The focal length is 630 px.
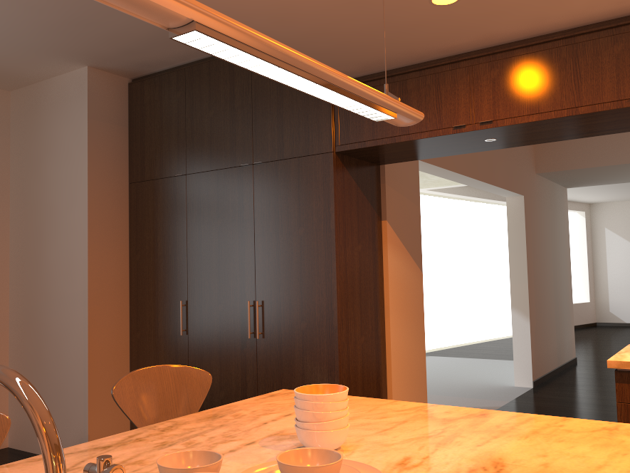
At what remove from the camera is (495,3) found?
296 cm

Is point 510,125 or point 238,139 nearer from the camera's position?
point 510,125

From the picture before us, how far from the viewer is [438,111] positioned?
12.0 feet

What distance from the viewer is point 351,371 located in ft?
13.3

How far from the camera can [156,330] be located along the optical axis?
481 cm

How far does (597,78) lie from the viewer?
3.19 m

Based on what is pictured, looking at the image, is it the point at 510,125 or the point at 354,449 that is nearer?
the point at 354,449

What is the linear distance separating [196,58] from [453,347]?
849cm

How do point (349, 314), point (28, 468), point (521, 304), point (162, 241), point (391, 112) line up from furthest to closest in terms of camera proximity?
point (521, 304) > point (162, 241) > point (349, 314) > point (391, 112) > point (28, 468)

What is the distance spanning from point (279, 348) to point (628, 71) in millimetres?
2569

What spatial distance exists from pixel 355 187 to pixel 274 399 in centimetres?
221

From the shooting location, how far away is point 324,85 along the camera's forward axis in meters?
1.60

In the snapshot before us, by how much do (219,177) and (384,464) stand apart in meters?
3.32

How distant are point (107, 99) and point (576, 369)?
7107 mm

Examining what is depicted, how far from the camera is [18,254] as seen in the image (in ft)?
17.0

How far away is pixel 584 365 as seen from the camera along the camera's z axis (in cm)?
909

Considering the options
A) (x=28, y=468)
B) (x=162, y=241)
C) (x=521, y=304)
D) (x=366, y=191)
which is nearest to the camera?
(x=28, y=468)

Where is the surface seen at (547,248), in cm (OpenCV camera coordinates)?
(305, 15, 838)

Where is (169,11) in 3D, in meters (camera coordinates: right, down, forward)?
(-0.27, -0.42, 1.16)

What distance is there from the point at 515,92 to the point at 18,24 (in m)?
3.07

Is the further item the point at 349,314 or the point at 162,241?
the point at 162,241

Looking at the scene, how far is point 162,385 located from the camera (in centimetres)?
221

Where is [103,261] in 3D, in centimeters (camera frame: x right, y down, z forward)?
(-163, 19, 481)
